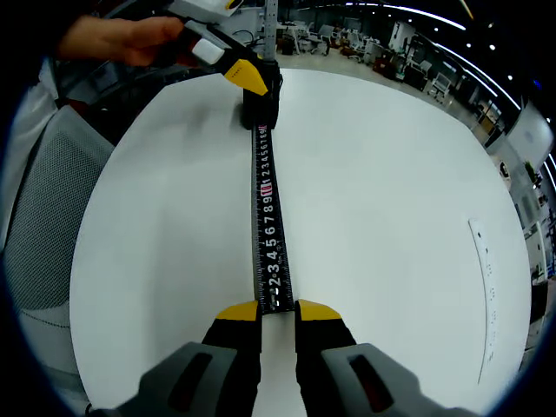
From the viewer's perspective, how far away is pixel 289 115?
24.2 centimetres

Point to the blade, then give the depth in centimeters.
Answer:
(268, 218), 14.8 centimeters

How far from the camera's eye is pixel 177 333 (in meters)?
0.109

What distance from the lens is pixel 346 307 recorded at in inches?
5.09

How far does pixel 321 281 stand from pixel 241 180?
0.401 ft

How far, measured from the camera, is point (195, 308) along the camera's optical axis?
0.399 feet

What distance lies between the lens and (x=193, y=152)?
200 mm

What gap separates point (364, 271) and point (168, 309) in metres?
0.172

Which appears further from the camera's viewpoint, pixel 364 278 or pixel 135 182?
pixel 135 182

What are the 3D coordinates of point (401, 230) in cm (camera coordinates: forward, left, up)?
(16.5, -12.7, -1.7)

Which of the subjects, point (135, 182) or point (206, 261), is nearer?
point (206, 261)

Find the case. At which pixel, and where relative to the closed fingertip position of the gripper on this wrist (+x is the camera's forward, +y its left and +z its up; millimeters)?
[259,108], offset (68, 31, 189)

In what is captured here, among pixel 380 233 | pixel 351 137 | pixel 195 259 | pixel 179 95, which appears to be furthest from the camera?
pixel 179 95

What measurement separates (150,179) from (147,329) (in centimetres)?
16.6

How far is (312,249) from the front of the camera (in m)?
0.152

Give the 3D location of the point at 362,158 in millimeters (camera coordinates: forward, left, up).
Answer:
(210, -102, 71)

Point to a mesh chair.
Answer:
(39, 244)

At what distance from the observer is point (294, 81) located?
1.044ft

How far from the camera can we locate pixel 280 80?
0.175 m
